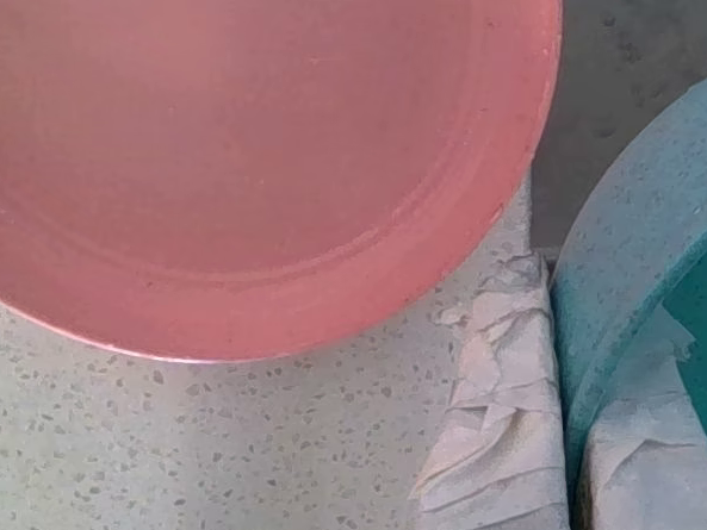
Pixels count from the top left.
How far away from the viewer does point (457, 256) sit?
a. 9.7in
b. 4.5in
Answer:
a
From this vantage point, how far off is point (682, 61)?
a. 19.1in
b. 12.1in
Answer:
a
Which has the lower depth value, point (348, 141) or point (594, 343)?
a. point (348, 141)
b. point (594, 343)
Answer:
b
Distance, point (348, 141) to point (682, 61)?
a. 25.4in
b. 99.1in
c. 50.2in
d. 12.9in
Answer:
d
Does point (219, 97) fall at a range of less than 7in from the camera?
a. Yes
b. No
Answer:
b
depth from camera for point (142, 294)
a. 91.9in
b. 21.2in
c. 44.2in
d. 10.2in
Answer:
d
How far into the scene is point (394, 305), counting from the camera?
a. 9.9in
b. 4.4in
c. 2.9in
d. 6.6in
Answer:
a
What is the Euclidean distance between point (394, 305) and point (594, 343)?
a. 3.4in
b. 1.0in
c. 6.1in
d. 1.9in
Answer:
c
